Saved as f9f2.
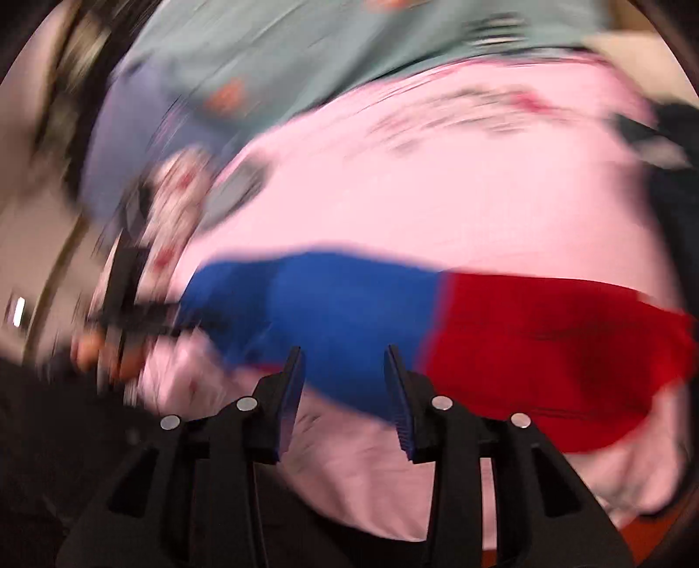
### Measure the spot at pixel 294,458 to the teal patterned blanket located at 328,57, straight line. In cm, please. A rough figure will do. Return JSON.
{"value_cm": 78}

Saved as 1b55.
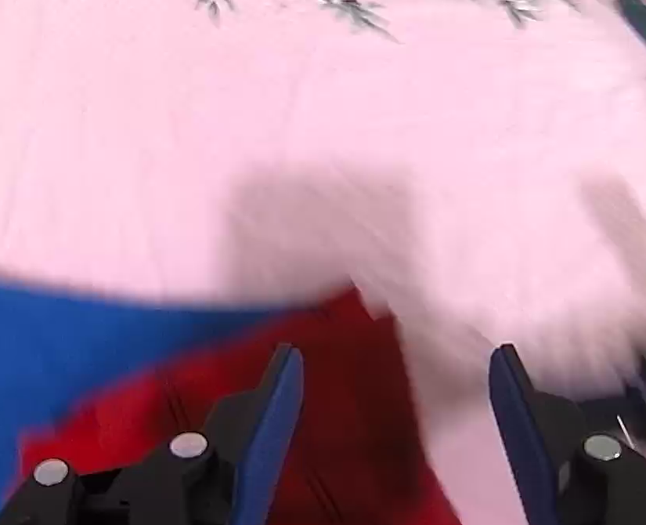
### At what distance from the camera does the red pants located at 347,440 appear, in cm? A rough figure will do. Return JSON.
{"value_cm": 19}

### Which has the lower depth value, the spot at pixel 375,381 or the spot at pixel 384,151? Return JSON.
{"value": "spot at pixel 375,381"}

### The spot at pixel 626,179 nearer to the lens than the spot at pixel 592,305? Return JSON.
{"value": false}

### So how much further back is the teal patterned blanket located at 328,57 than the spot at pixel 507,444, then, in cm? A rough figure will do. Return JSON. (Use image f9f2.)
{"value_cm": 43}

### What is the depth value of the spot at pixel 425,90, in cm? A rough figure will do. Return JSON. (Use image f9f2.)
{"value_cm": 42}

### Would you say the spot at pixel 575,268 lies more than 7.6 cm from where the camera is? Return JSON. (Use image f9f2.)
{"value": true}

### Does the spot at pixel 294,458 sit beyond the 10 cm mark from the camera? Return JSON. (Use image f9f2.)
{"value": true}

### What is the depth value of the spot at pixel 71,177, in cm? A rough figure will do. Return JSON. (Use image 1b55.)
{"value_cm": 25}

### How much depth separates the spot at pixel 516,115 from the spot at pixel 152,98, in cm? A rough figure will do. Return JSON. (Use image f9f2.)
{"value_cm": 32}

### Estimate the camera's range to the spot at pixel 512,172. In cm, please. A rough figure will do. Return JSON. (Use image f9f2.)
{"value_cm": 26}

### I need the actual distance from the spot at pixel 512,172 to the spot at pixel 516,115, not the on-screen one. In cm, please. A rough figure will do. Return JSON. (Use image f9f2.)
{"value_cm": 14}

